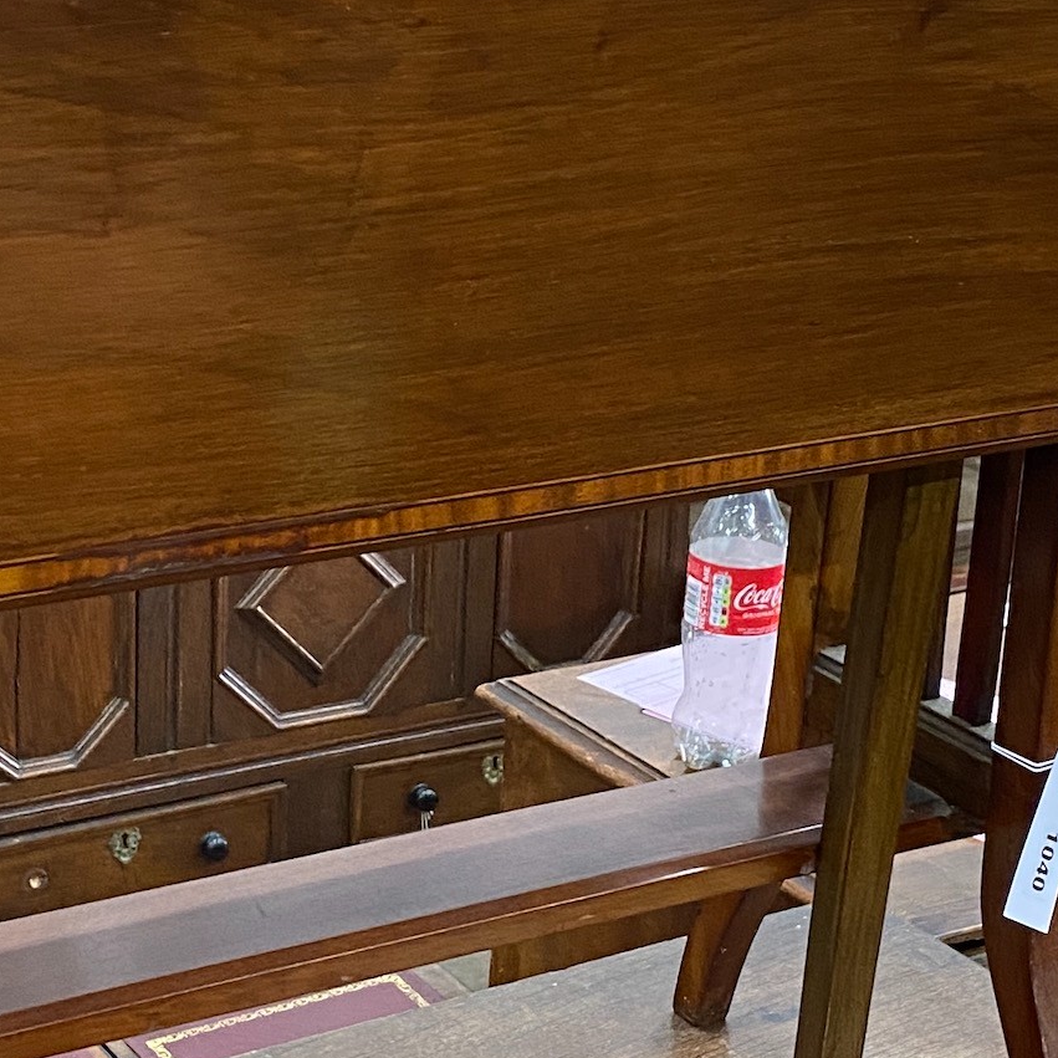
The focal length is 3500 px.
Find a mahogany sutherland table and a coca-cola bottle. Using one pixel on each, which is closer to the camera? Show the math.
Mahogany sutherland table: at (269, 190), depth: about 128.0 cm
Coca-cola bottle: at (727, 628), depth: about 219.1 cm
Depths: 128.0 < 219.1
Answer: mahogany sutherland table
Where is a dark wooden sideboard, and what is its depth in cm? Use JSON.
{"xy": [219, 715], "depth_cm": 296.4}
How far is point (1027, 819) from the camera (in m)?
1.562
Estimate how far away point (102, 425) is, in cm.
128.5
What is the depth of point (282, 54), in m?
1.269
